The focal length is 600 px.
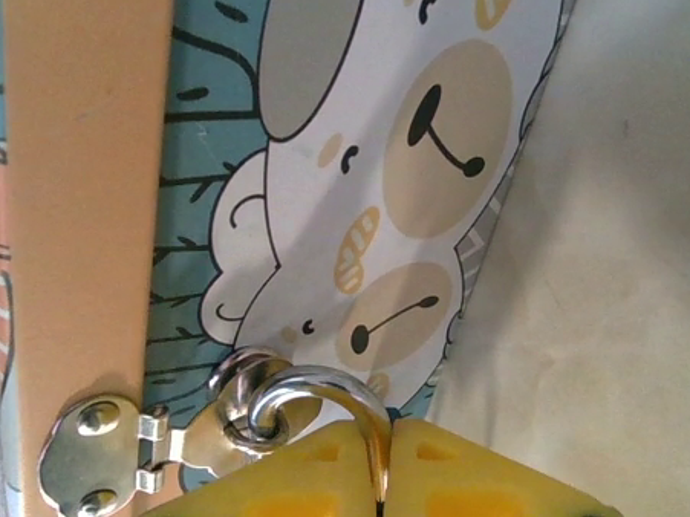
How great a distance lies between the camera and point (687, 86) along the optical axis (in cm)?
7.1

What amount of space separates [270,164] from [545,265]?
0.048 meters

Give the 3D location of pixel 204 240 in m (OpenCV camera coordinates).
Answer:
(-0.017, -0.002, 0.072)

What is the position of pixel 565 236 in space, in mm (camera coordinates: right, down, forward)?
(33, -3, 90)

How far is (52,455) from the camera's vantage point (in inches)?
2.92

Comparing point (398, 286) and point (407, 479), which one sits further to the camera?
point (398, 286)

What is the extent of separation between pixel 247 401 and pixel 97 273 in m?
0.031

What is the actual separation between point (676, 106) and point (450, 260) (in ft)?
0.136

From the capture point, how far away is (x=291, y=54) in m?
0.065

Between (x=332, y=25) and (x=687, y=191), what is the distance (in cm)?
4.8

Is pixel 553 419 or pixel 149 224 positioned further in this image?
pixel 553 419

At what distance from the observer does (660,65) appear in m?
0.074

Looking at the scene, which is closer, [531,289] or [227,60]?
[227,60]

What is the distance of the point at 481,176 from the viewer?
0.093 m

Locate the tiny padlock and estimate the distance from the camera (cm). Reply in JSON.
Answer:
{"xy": [323, 384], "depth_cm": 8.7}

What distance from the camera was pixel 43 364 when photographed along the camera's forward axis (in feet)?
0.224

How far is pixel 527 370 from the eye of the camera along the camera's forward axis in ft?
0.326

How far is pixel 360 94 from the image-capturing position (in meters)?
0.073
